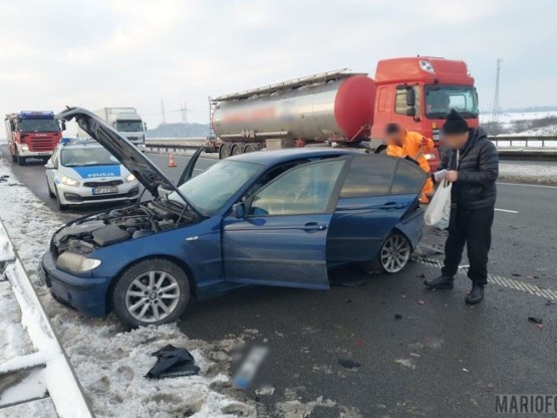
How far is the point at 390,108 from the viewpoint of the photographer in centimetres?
1140

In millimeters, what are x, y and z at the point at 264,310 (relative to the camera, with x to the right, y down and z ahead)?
(-135, 973, 4229)

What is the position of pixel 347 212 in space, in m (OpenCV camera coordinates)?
(0.71, 0.04, 4.57)

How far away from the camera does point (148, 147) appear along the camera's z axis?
38.4 m

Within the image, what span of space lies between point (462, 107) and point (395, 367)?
9795 millimetres

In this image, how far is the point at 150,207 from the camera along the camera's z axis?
4858mm

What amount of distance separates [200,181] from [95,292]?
1.78m

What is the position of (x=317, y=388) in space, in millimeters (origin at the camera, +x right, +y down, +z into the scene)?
(263, 1204, 2981)

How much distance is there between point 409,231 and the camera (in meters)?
5.20

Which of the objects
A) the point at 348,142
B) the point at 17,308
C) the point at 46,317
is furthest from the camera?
the point at 348,142

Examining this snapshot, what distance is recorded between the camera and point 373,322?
398cm

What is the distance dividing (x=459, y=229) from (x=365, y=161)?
3.88 ft

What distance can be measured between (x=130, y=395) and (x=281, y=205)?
6.73ft

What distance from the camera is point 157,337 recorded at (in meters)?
3.67

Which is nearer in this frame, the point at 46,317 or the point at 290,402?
the point at 46,317

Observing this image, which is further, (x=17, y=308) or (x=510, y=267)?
(x=510, y=267)

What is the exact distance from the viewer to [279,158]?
179 inches

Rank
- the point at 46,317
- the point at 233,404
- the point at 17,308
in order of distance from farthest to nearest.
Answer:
the point at 17,308, the point at 233,404, the point at 46,317

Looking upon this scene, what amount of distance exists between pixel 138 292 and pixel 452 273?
3.15 meters

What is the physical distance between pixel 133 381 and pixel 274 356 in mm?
1036

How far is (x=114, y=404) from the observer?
9.11 ft

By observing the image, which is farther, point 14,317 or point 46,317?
point 14,317

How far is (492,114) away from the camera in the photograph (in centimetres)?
6213
